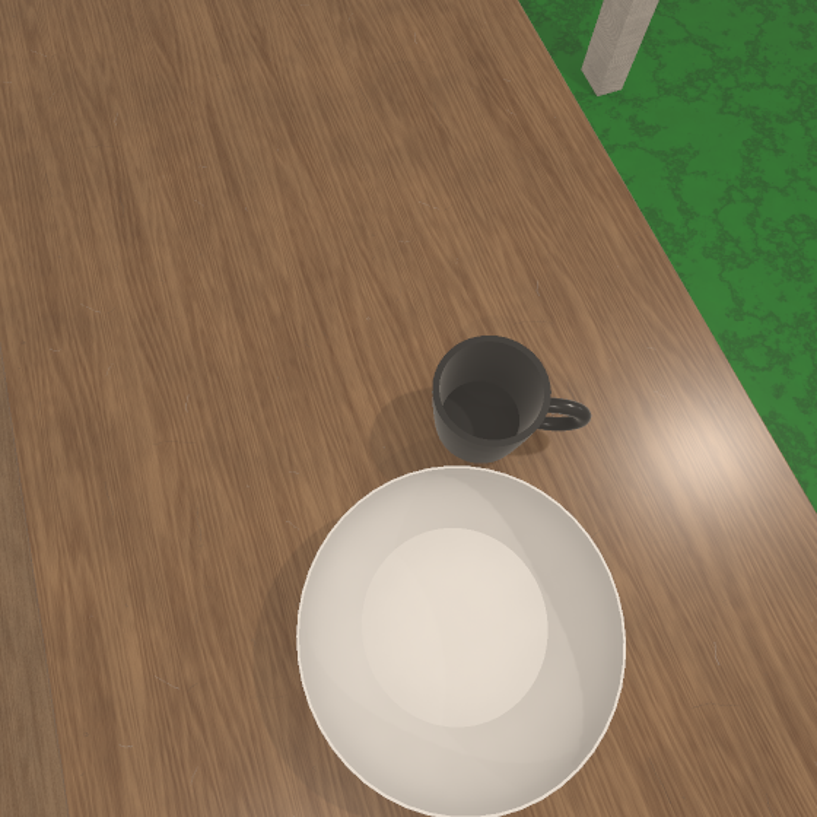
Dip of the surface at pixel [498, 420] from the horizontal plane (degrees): 0 deg
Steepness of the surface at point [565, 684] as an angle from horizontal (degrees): 47 deg
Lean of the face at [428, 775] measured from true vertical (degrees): 36 deg
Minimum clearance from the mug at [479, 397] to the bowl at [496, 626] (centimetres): 1 cm
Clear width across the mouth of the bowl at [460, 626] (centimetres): 18 cm
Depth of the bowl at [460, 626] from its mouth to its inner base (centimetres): 5 cm
